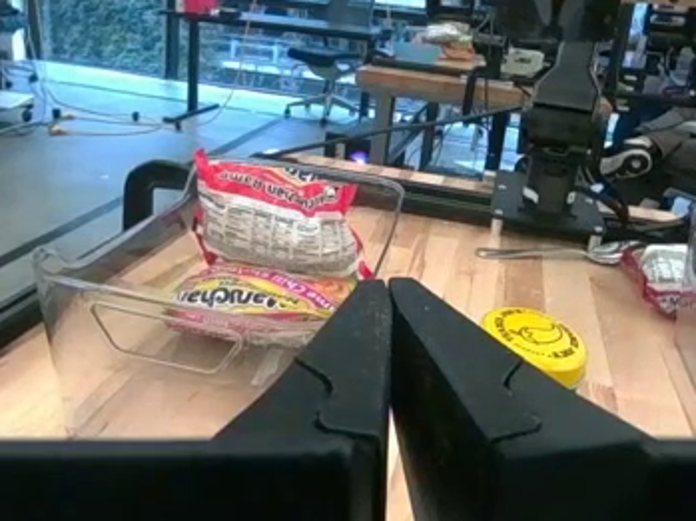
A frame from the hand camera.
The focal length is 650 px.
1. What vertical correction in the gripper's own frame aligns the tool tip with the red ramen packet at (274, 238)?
12.9 centimeters down
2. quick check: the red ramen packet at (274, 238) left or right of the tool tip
left
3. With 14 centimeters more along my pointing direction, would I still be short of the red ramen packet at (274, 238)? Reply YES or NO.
YES
